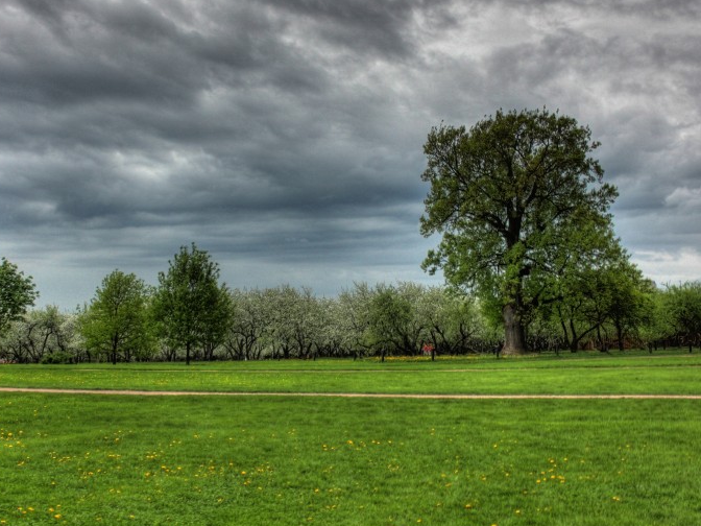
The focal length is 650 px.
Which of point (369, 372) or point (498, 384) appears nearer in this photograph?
point (498, 384)

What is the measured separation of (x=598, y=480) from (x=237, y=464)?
6530 millimetres

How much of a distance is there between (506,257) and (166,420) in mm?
33191

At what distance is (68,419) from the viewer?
17.7 m

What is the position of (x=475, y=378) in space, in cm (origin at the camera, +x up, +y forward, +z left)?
(-502, 2876, -540)

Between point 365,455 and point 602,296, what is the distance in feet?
120

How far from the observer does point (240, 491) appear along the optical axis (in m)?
10.8

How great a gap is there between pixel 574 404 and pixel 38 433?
14735mm

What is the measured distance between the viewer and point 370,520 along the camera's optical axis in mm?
9486

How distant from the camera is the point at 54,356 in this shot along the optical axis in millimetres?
54468

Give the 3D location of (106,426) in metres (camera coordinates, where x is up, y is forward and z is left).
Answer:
(-4.21, 16.58, 6.28)

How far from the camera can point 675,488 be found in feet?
35.8

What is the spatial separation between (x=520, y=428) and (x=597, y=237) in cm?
3162

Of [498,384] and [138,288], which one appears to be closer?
[498,384]

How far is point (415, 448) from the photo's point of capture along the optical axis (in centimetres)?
1405

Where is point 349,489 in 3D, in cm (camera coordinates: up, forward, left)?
(-382, 1103, 1)

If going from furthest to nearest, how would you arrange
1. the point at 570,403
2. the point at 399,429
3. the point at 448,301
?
the point at 448,301 → the point at 570,403 → the point at 399,429

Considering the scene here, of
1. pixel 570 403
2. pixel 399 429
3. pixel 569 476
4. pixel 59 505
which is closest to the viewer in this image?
pixel 59 505

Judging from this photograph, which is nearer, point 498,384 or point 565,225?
point 498,384

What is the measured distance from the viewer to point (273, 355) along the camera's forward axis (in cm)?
7762

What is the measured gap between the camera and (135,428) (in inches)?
642

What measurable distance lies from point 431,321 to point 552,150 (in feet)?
92.9

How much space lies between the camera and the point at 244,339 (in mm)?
76258
